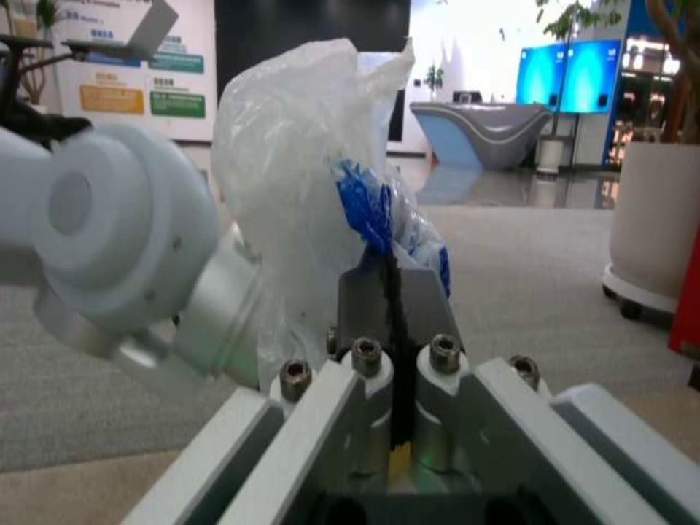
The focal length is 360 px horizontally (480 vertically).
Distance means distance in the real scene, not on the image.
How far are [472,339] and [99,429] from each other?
1011 mm

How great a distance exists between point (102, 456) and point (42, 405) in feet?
0.782

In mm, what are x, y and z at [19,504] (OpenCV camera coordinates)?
(-548, 302, 586)

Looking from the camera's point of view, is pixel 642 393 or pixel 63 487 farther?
pixel 642 393

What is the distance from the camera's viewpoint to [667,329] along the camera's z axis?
130.1cm

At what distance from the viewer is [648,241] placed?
50.00 inches

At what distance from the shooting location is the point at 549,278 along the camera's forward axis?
1690mm

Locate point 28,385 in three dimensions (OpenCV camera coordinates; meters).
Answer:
(-0.774, 0.225, 0.847)

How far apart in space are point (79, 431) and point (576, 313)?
1579mm

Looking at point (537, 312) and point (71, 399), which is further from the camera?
point (537, 312)

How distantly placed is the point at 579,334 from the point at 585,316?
16.2 centimetres

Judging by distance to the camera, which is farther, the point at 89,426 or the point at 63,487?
the point at 89,426

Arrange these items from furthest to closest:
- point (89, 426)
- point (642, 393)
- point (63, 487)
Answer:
point (642, 393), point (89, 426), point (63, 487)

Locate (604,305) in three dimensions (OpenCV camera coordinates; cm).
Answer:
(104.6, 13.8, 145.9)

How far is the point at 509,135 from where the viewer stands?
212.31 inches

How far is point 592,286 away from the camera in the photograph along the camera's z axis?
5.371 feet

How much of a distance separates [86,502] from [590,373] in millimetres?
1218

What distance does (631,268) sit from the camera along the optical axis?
1.344 m

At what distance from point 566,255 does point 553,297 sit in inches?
27.82

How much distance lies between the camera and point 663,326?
131.1cm

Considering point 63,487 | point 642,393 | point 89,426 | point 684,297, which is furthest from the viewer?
point 684,297

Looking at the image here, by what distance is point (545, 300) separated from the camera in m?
1.461

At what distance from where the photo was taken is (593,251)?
85.31 inches
